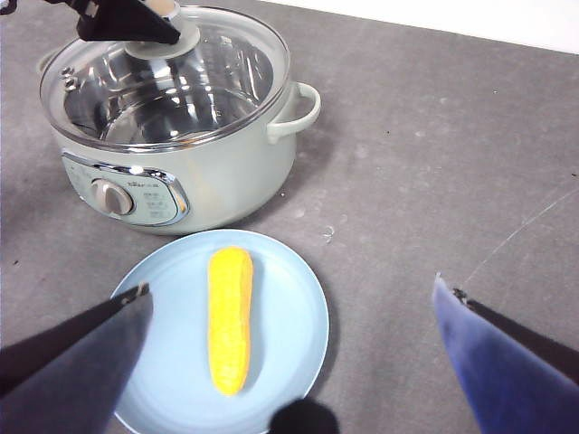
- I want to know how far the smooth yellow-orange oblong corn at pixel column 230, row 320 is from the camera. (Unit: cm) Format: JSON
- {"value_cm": 33.9}
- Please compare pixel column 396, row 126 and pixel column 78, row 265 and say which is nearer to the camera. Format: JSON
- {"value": "pixel column 78, row 265"}
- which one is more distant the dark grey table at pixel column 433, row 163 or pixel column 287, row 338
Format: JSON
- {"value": "dark grey table at pixel column 433, row 163"}
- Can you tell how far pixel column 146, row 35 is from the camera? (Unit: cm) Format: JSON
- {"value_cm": 35.3}
